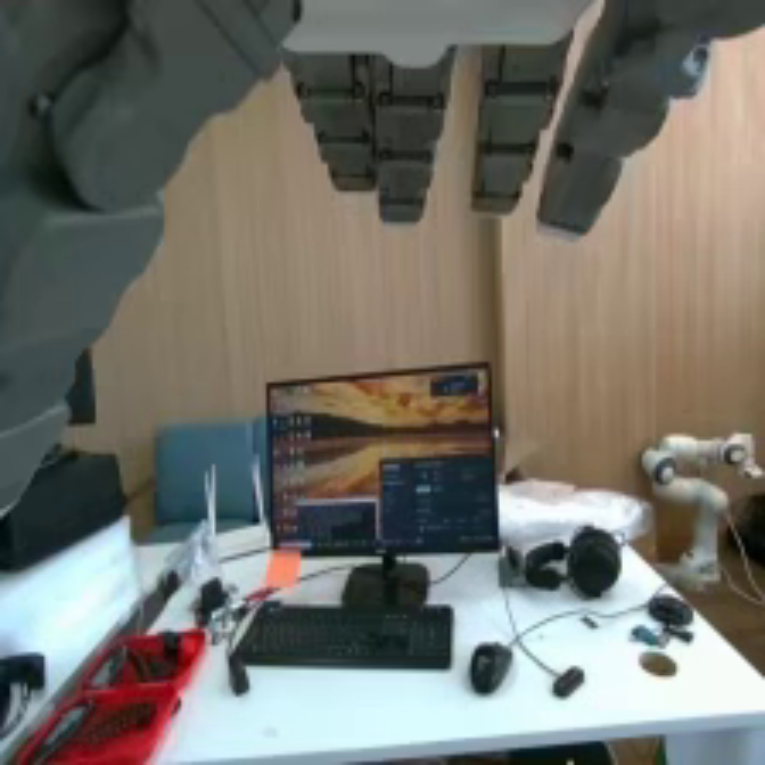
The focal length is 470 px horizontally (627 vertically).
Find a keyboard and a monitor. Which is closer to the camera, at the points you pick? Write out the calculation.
Keyboard: pixel (346, 636), depth ≈ 93.1 cm
Monitor: pixel (380, 452), depth ≈ 107.1 cm
Comparison: 93.1 < 107.1
Closer to the camera: keyboard
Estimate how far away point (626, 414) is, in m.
2.48
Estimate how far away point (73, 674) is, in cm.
98.4
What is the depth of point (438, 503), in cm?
104.7
